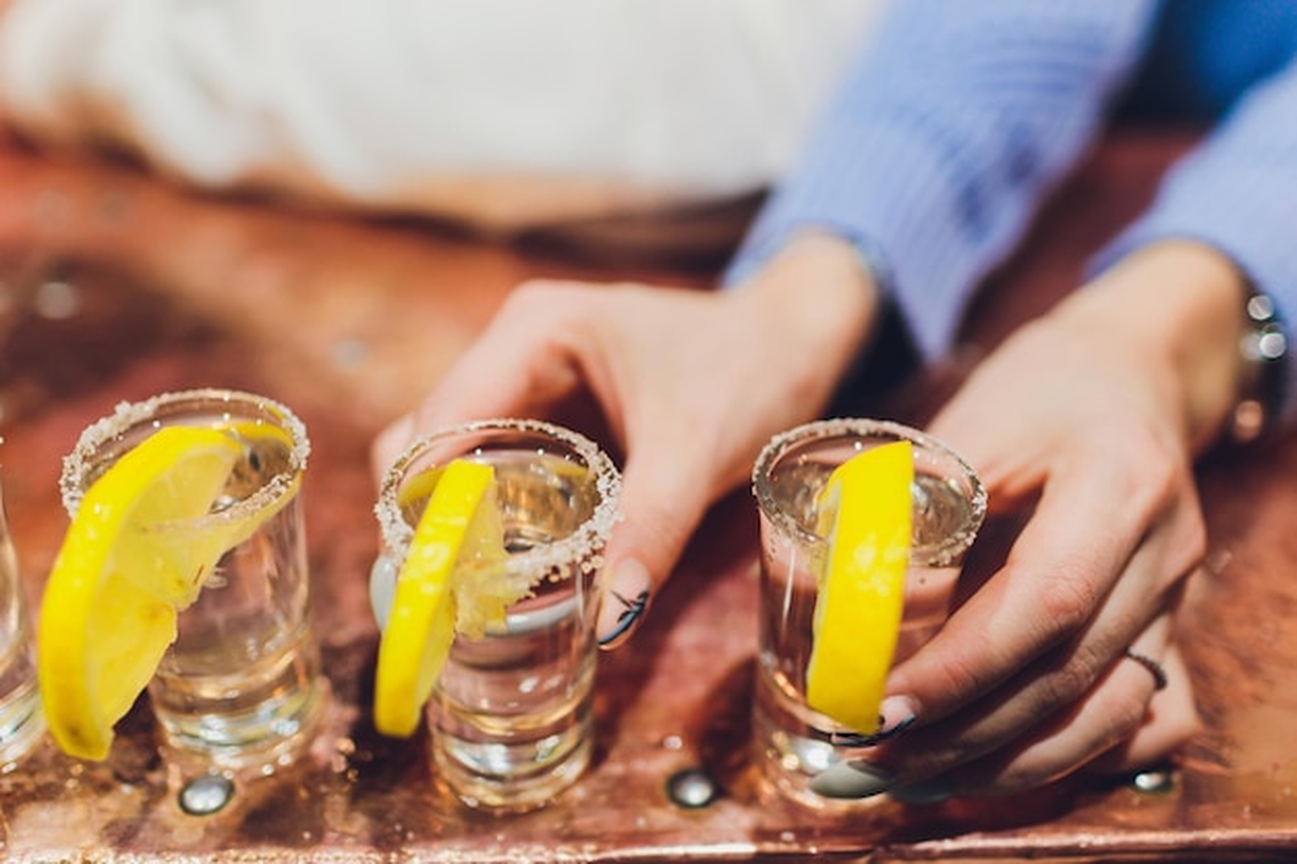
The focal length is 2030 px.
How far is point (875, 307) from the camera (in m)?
0.489
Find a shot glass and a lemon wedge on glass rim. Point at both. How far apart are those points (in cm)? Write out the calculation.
Shot glass: at (541, 635), depth ≈ 35.9 cm
Lemon wedge on glass rim: at (129, 577), depth ≈ 33.8 cm
Gap in the image plane ≈ 6.9 cm
Depth gap = 35.9 - 33.8 = 2.1 cm
Straight-line distance = √(gap in the image plane² + depth gap²) = √(6.9² + 2.1²) = 7.2 cm
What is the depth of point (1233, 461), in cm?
46.5
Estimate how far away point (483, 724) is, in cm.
36.6
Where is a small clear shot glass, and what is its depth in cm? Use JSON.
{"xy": [802, 560], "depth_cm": 35.1}
